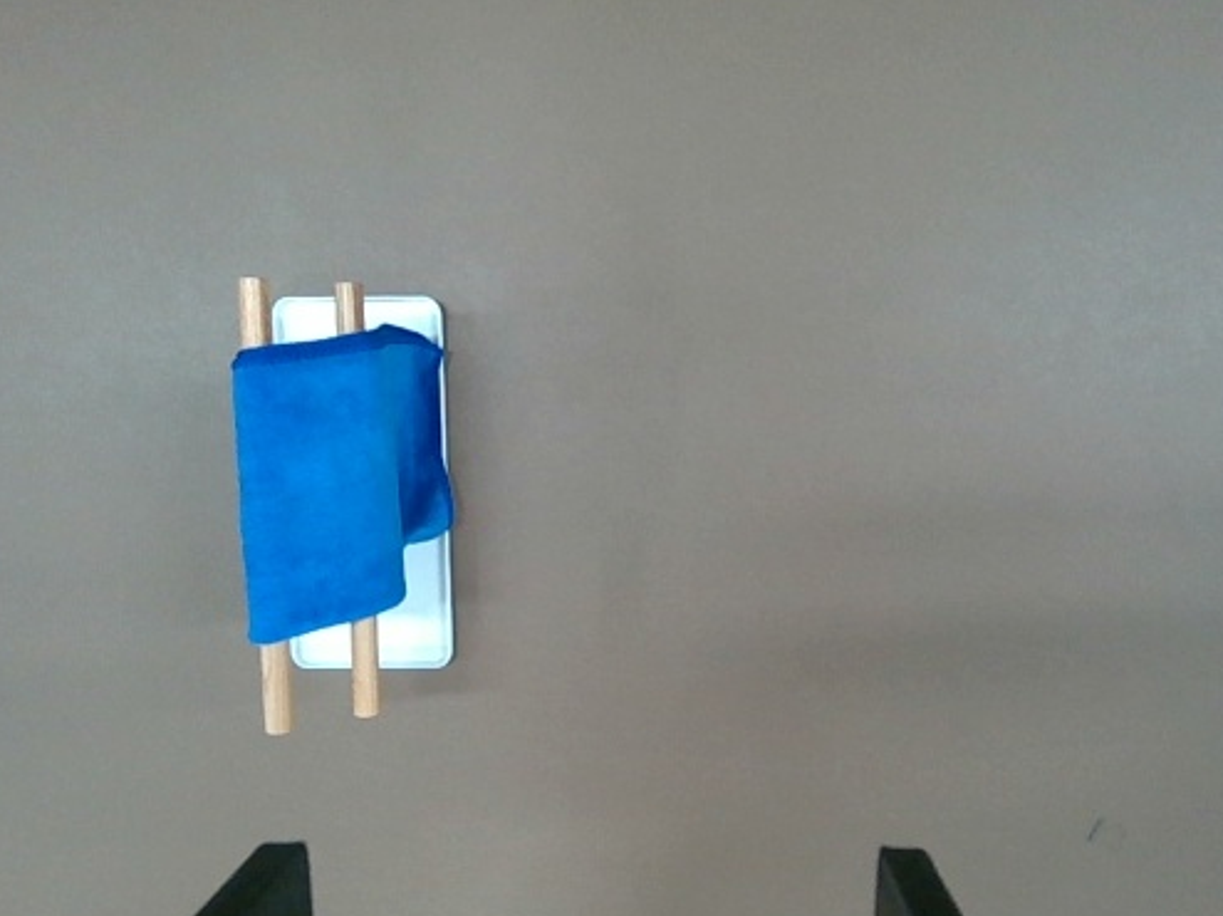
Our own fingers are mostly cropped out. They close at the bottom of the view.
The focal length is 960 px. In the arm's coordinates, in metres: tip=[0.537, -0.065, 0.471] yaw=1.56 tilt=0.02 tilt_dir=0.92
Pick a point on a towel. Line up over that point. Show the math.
Towel: at (335, 414)
Where the gripper would land: (625, 564)
Gap right in the picture ≈ -0.147 m
Gap up in the picture ≈ 0.096 m
Picture right, in the arm's axes = (cos(yaw), sin(yaw)) = (cos(1.56), sin(1.56)) = (0.011, 1.000)
Picture up, in the arm's axes = (-sin(yaw), cos(yaw)) = (-1.000, 0.011)
Move = gap right × picture right + gap up × picture up = -0.147 × (0.011, 1.000) + 0.096 × (-1.000, 0.011) = (-0.098, -0.146) m
Goal = tip + move = (0.537, -0.065) + (-0.098, -0.146) = (0.439, -0.211) m
Distance to move = √((-0.098)² + (-0.146)²) = 0.176 m
Lined up before the move (within 0.02 m)? 0.176 ≥ 0.02, so no
